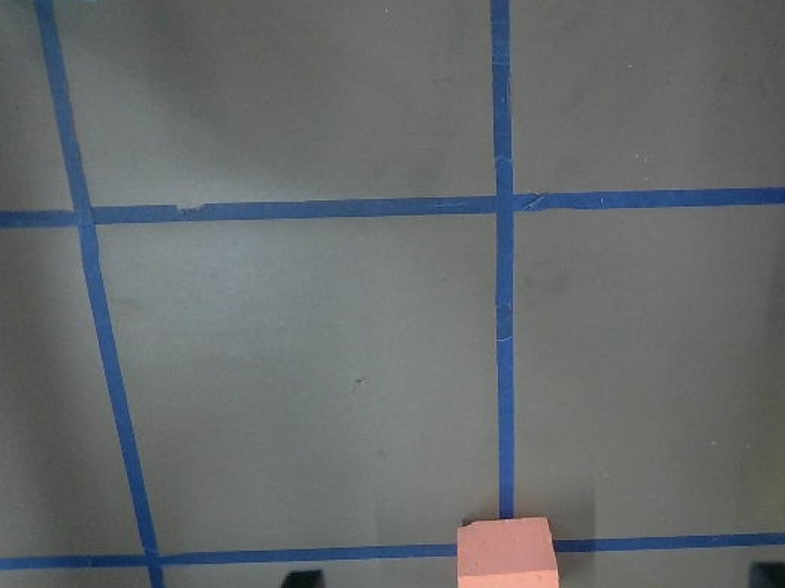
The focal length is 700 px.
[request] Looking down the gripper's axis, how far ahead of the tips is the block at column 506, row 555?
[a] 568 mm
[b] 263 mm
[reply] [b]
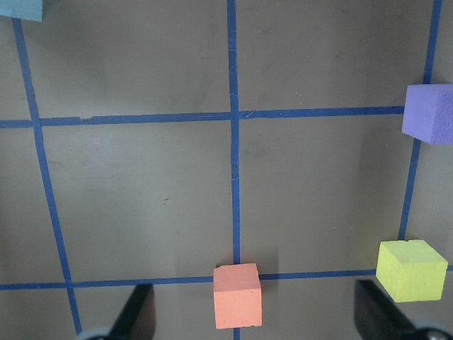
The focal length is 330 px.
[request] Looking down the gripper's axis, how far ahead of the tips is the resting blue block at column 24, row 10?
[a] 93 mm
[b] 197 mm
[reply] [b]
